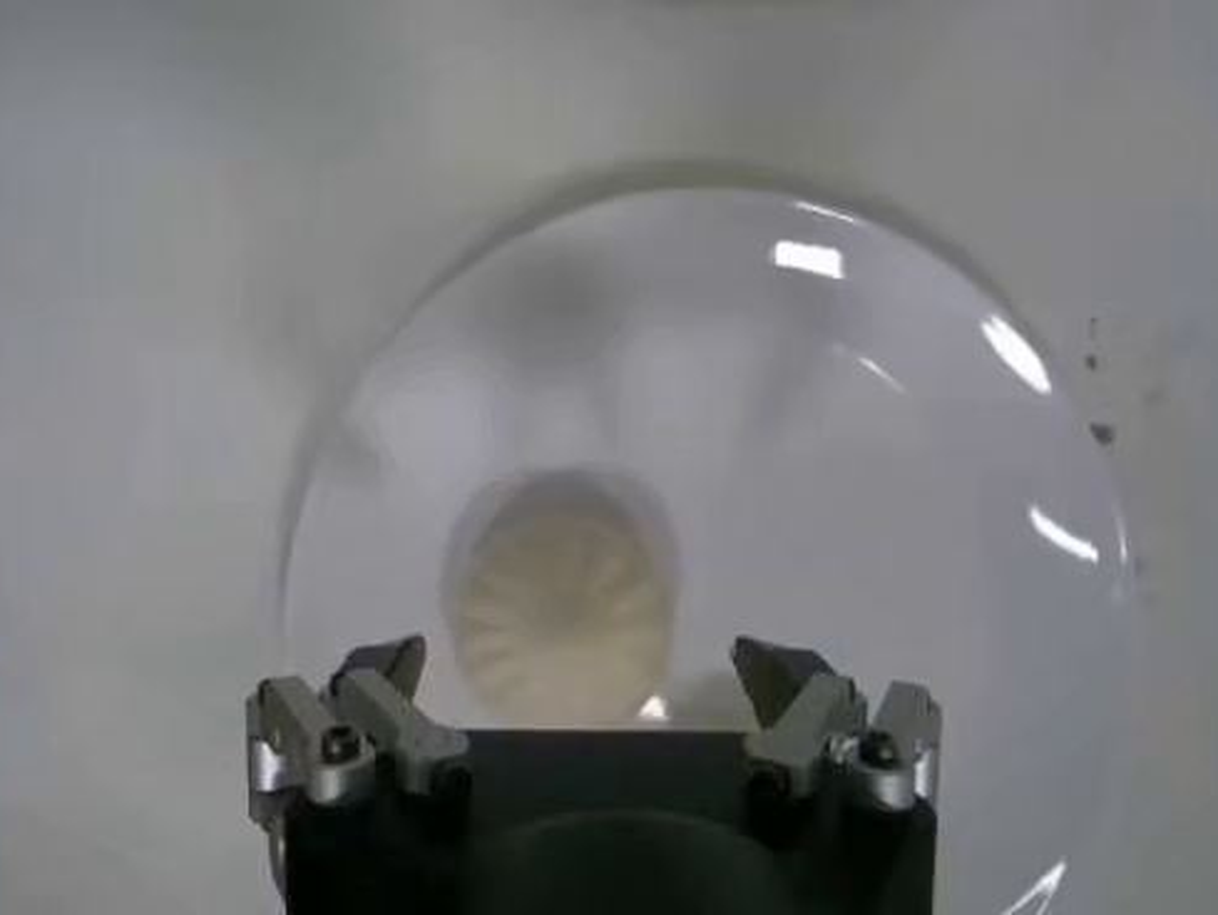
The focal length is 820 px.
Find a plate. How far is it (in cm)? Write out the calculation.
Position in the image: (714, 351)
Edge pixels: (370, 365), (1136, 650)
Apparent span = √((1136 − 370)² + (650 − 365)²) = 817 px
Actual span ≈ 32.0 cm
Distance = focal length × actual span / apparent span = 820 × 32.0 / 817 = 32.1 cm
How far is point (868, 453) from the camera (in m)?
0.320
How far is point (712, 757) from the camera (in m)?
0.157
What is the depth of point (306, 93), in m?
0.314
